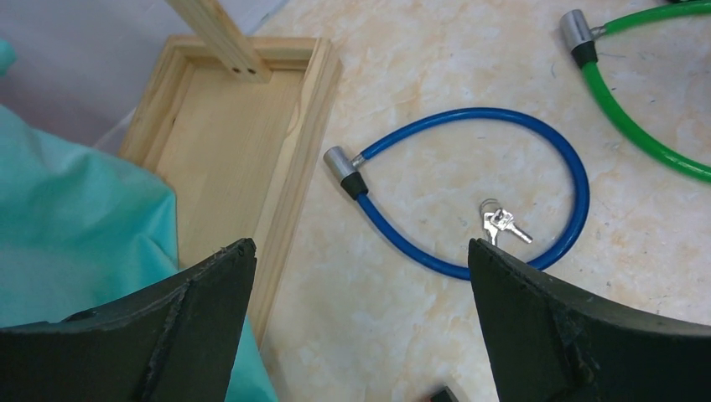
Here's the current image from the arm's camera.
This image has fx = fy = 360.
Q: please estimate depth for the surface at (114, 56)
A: The surface at (114, 56) appears at a camera distance of 457 mm.
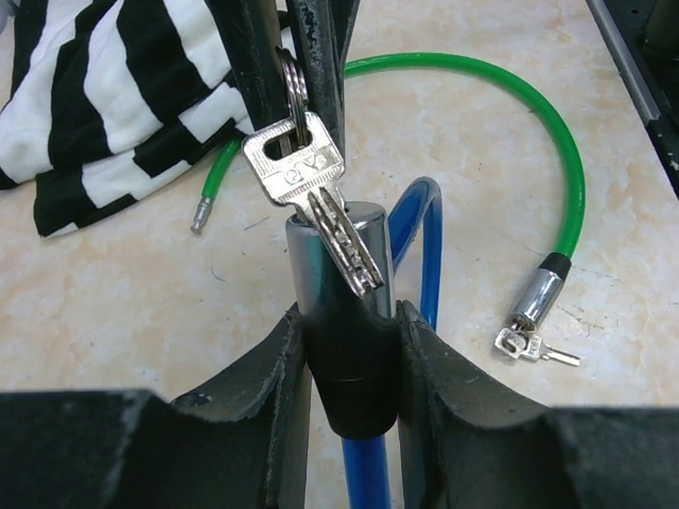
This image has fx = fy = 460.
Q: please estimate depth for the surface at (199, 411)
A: The surface at (199, 411) appears at a camera distance of 67 mm.
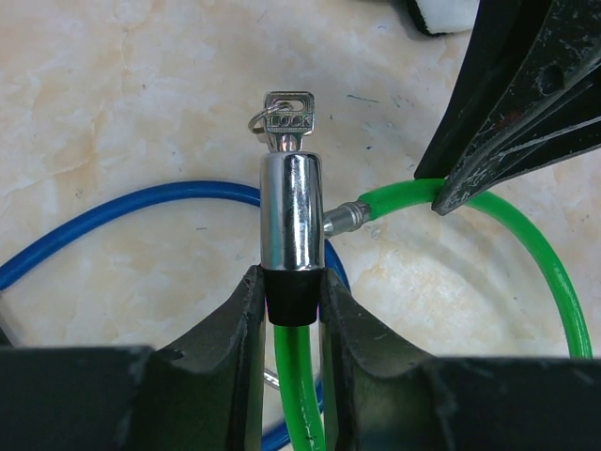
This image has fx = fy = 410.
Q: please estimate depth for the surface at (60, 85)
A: The surface at (60, 85) appears at a camera distance of 275 mm.
